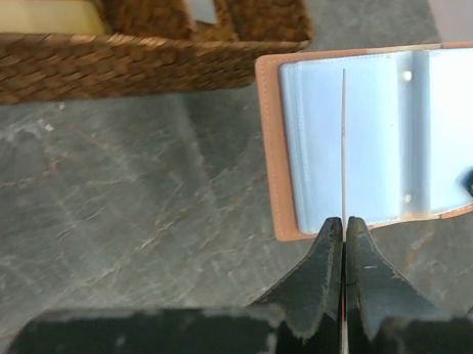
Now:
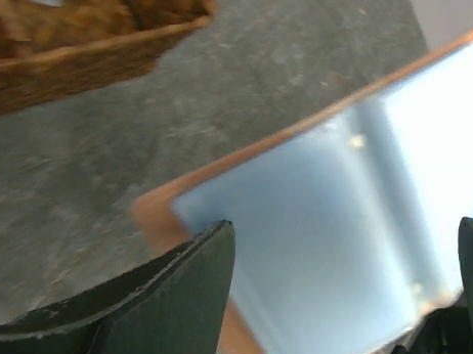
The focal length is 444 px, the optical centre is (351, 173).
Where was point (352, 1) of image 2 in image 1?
hidden
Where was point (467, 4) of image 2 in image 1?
out of view
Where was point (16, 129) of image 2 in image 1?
[154, 107]
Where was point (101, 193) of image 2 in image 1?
[203, 170]
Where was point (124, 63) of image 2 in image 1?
[240, 69]
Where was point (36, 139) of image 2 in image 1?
[165, 118]
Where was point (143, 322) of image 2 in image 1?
on the gripper
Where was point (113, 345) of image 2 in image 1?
on the gripper
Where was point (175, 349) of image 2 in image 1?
on the gripper
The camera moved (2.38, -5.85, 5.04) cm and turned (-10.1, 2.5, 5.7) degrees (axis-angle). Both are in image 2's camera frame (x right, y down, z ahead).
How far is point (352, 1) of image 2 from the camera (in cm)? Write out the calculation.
In image 1: hidden, so can't triangulate
Estimated depth ≈ 52.2 cm
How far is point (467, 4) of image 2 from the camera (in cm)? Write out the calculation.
In image 1: out of view, so can't triangulate
Estimated depth ≈ 65.3 cm
